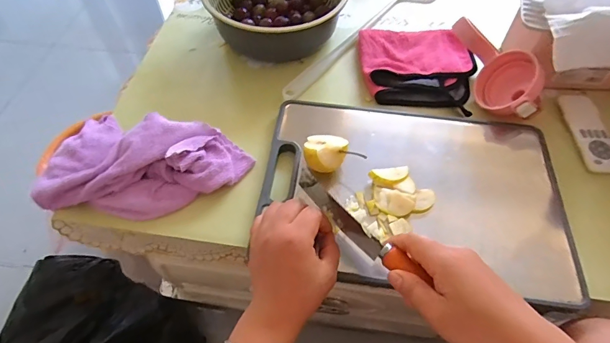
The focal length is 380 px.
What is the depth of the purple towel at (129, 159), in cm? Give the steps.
Edge pixels: (53, 153), (244, 175)
Physical span ≈ 23.0 cm
Span in the image = √((244 − 53)² + (175 − 153)²) = 192 px
Distance from the camera = focal length × physical span ÷ span in the image = 380 × 23.0 ÷ 192 = 45.5 cm
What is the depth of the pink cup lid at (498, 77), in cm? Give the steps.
Edge pixels: (452, 30), (544, 81)
Physical span ≈ 14.9 cm
Span in the image = √((544 − 452)² + (81 − 30)²) = 105 px
Distance from the camera = focal length × physical span ÷ span in the image = 380 × 14.9 ÷ 105 = 53.9 cm
